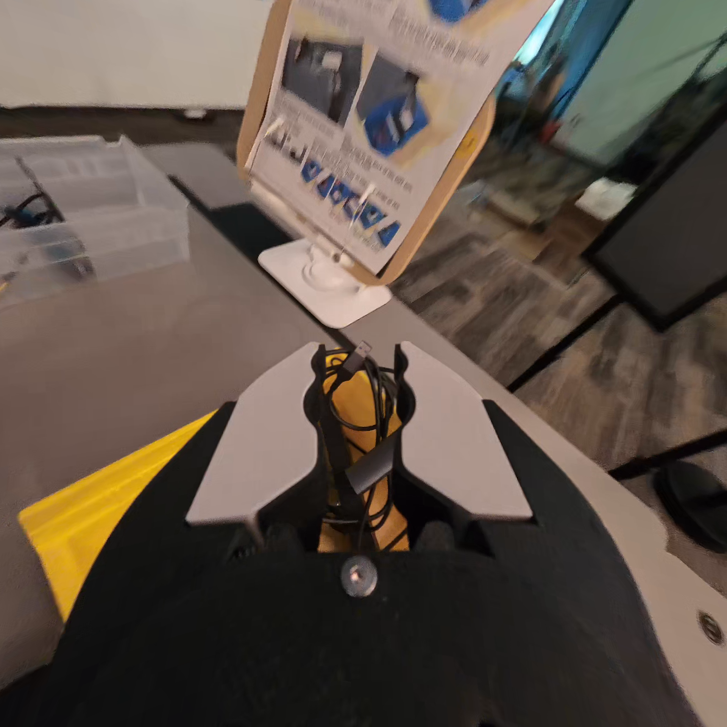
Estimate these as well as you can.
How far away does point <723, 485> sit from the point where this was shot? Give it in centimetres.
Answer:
142.0cm
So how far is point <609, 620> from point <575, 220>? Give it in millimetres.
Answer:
3490mm
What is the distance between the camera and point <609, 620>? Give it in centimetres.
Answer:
4.9cm
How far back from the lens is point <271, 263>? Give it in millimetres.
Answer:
564mm
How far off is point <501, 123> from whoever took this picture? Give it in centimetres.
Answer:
446.8cm
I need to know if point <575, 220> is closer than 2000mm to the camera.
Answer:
no
